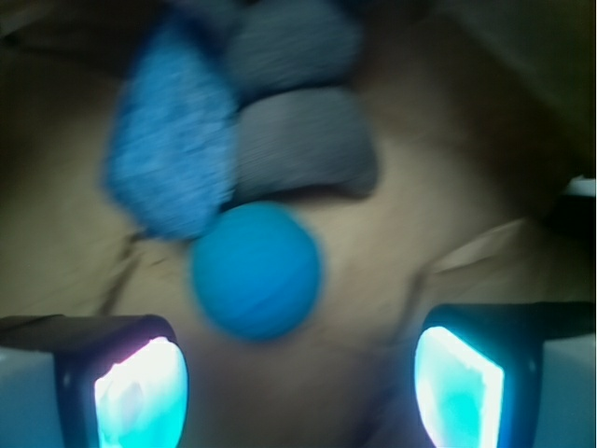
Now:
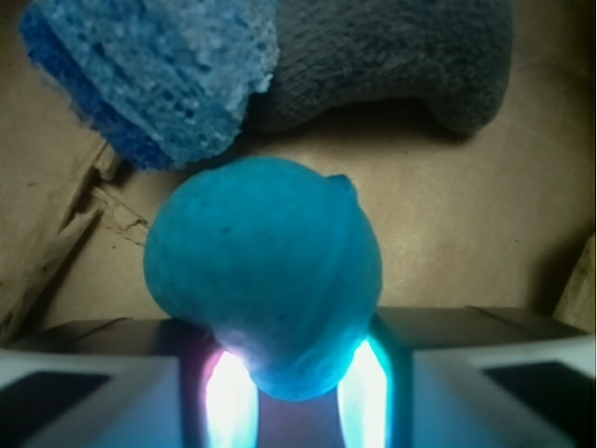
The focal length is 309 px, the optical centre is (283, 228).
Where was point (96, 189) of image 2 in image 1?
[132, 244]
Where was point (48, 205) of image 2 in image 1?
[103, 255]
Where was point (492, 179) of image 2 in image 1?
[385, 222]
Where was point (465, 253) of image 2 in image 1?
[365, 271]
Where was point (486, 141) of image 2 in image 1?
[381, 196]
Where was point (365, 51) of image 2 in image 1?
[278, 174]
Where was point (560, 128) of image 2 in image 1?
[438, 182]
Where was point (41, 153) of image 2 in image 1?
[95, 222]
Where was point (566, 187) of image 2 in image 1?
[441, 223]
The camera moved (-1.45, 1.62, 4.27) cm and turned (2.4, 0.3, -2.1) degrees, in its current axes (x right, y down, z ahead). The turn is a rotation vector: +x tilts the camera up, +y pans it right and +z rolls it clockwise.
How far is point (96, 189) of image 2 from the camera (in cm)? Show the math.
Match in image 1: (132, 244)
Lens distortion: small
Corrected for the turn = (132, 244) rotated by (-2.4, -0.3, 2.1) degrees = (129, 251)
Shift in y = 251 - 189 = 62 px
Pixels from centre = 251 - 228 = 23 px
Depth = (focal length · move down - pixels from centre · move ahead) / shift = (309 · 1.62 - 23 · 4.27) / 62 = (500.58 - 98.21) / 62 = 402.37 / 62 = 6.5 cm
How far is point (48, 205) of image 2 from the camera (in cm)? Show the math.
Match in image 1: (103, 255)
Lens distortion: too large to triangulate
Estimated depth ≈ 6.1 cm
